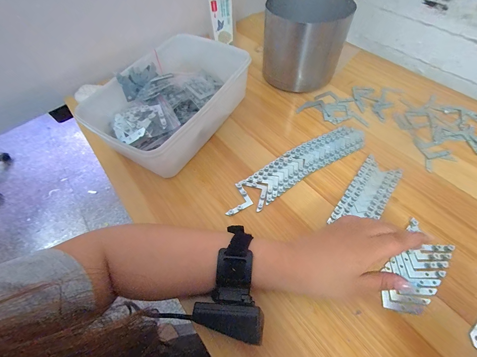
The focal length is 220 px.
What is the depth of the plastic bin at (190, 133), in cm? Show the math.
Opposite edges: (217, 41), (116, 151)
Real size ≈ 25.9 cm
Size in pixels = √((217 - 116)² + (151 - 41)²) = 149 px
Distance = focal length · real size / size in pixels = 220 · 25.9 / 149 = 38.2 cm
